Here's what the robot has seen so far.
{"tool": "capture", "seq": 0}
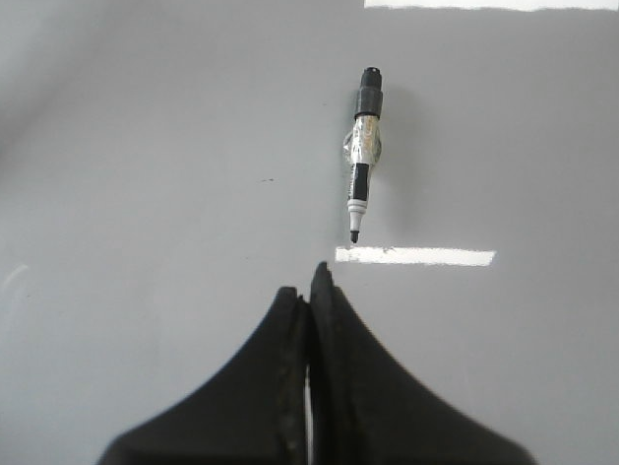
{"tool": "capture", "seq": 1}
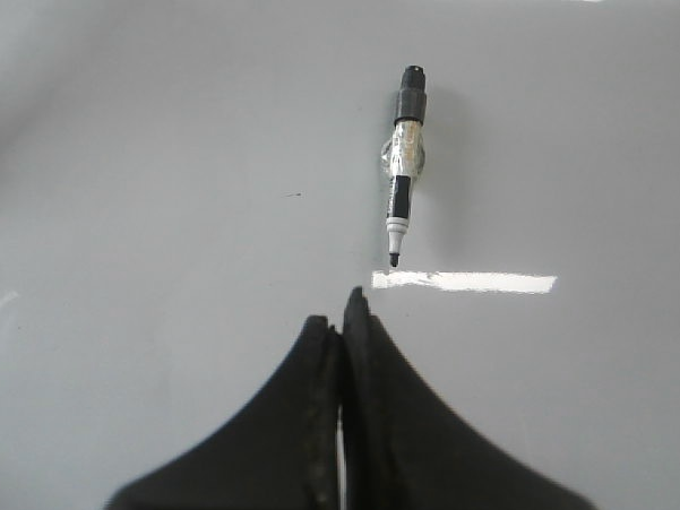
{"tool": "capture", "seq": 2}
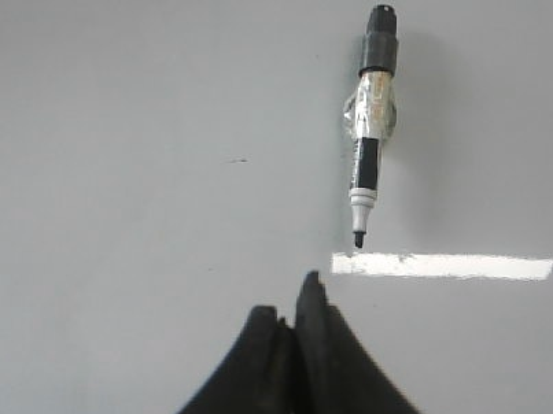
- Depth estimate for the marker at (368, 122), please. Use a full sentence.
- The camera sees the marker at (368, 122) at a depth of 35.5 centimetres.
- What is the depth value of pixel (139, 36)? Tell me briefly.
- From the lens, pixel (139, 36) is about 39.5 centimetres away.
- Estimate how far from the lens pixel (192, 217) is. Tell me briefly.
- Pixel (192, 217) sits 37.4 centimetres from the camera.
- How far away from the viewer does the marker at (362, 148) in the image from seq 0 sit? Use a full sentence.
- The marker at (362, 148) in the image from seq 0 lies at roughly 35.5 centimetres from the camera.
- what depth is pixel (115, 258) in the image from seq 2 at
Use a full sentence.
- Along the camera's viewing axis, pixel (115, 258) in the image from seq 2 is 37.1 centimetres out.
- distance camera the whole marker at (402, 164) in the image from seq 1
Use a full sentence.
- Looking through the camera, the whole marker at (402, 164) in the image from seq 1 is about 35.4 centimetres away.
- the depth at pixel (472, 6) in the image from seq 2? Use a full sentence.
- The distance from the camera to pixel (472, 6) in the image from seq 2 comes out to 39.4 centimetres.
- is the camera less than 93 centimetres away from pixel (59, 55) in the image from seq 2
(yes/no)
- yes
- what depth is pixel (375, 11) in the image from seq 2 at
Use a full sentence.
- Looking through the camera, pixel (375, 11) in the image from seq 2 is about 38.1 centimetres away.
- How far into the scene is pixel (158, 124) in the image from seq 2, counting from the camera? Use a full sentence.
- In camera coordinates, pixel (158, 124) in the image from seq 2 has a depth of 38.5 centimetres.
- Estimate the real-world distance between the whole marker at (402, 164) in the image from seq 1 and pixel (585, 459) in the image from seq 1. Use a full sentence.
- The straight-line distance between the whole marker at (402, 164) in the image from seq 1 and pixel (585, 459) in the image from seq 1 is 21.8 centimetres.
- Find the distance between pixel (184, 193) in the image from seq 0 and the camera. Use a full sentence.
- The distance from the camera to pixel (184, 193) in the image from seq 0 is 37.5 centimetres.
